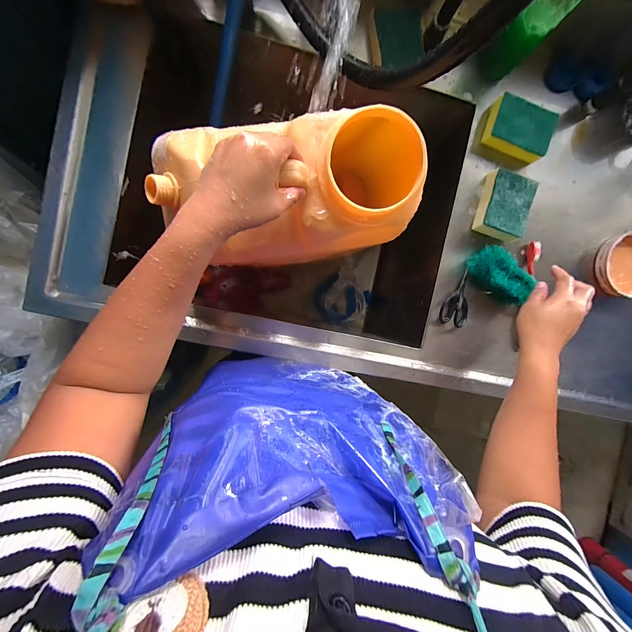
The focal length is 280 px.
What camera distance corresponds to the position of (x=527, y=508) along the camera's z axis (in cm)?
23.6

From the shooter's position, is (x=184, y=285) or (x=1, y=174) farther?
(x=1, y=174)

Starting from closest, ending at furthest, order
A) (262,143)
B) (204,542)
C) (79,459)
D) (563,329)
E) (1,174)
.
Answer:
1. (204,542)
2. (79,459)
3. (262,143)
4. (563,329)
5. (1,174)

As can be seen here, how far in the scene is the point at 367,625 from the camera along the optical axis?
4.57 inches

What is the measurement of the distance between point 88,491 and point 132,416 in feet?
0.32

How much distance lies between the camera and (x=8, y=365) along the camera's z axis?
509mm

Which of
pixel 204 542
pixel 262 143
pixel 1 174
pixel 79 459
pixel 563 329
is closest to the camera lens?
pixel 204 542

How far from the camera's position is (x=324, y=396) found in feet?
0.89

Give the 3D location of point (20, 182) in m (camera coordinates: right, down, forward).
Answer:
(-0.472, -0.215, 0.452)

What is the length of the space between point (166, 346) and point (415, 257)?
0.58m

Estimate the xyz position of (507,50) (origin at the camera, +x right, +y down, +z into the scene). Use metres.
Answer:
(0.294, -0.407, 0.433)

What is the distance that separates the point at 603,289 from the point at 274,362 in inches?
23.74

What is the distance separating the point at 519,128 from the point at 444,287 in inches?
10.67

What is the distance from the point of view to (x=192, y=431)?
0.21 metres

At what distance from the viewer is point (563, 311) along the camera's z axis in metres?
0.38

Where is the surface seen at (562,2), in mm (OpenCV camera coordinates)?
(318, -403, 364)

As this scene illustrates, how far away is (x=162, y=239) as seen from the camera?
10.29 inches

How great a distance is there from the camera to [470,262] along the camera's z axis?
1.567 feet

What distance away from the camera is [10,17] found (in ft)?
1.51

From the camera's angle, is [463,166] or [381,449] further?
[463,166]

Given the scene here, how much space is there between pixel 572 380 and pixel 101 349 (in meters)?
0.74

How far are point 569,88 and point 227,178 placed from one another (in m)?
0.62

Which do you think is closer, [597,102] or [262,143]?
[262,143]
